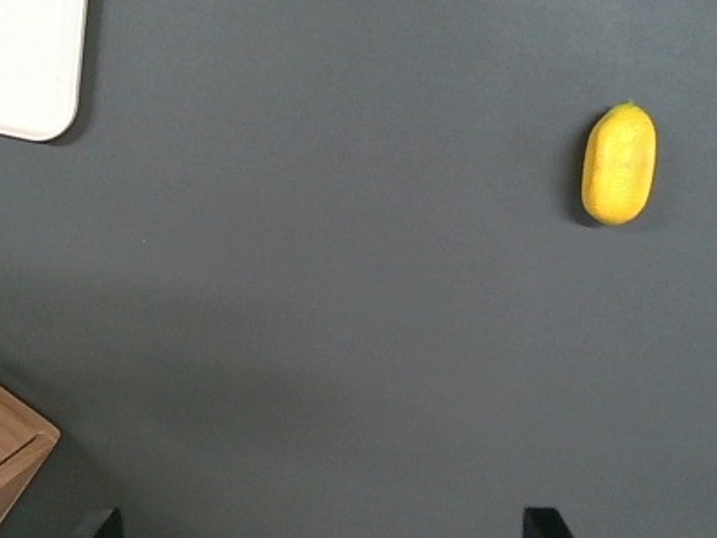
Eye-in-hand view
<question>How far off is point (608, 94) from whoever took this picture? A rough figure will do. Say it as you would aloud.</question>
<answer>Twenty inches</answer>
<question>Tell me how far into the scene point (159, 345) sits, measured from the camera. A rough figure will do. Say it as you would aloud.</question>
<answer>Twenty-three inches</answer>
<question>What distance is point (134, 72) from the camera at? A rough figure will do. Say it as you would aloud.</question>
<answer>Twenty-one inches</answer>
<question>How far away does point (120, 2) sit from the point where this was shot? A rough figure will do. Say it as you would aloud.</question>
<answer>Twenty-one inches</answer>
